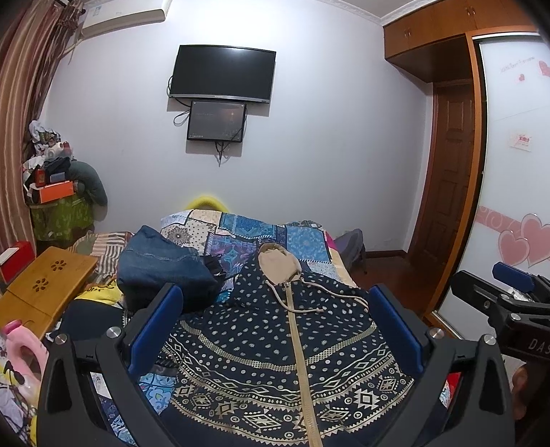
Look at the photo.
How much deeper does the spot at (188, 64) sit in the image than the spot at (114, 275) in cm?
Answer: Around 40.5 centimeters, I think.
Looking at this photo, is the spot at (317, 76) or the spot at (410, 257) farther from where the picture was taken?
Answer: The spot at (410, 257) is the more distant one.
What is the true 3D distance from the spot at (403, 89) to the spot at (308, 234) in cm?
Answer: 192.0 centimeters
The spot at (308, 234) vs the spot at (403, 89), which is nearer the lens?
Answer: The spot at (308, 234) is closer to the camera.
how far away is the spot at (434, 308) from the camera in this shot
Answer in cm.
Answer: Estimated at 113.1 centimeters.
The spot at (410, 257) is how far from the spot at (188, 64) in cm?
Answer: Approximately 278.5 centimeters.
